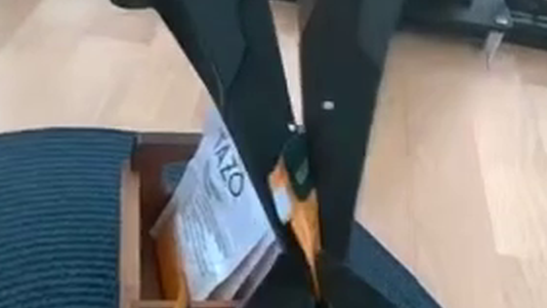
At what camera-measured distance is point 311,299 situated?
88mm

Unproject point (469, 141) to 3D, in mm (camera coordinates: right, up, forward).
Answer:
(132, 8, 435)

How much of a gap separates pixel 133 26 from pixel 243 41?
388 millimetres

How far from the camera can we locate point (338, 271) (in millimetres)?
97

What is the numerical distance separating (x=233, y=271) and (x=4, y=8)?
1.118 ft

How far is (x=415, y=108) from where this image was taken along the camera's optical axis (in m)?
0.457

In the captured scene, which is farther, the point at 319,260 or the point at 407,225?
the point at 407,225

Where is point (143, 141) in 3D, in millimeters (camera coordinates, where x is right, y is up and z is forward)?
(-59, 5, 286)

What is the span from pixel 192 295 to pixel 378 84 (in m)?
0.152

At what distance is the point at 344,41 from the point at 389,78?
14.60 inches

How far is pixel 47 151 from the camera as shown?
0.363m

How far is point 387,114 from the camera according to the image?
0.445 metres

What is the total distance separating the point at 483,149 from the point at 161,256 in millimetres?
250

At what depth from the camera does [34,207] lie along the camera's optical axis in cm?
33.0

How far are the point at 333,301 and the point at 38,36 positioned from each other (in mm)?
426

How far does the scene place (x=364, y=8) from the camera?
11.9 centimetres

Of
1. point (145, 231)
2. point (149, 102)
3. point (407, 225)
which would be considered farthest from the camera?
point (149, 102)

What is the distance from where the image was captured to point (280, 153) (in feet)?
0.389

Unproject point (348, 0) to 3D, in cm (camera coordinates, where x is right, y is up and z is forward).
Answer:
(1.4, 2.8, 11.9)

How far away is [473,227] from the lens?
37.2 cm

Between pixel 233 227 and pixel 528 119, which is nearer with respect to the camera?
pixel 233 227

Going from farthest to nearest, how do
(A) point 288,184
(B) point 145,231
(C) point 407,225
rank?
(C) point 407,225 → (B) point 145,231 → (A) point 288,184
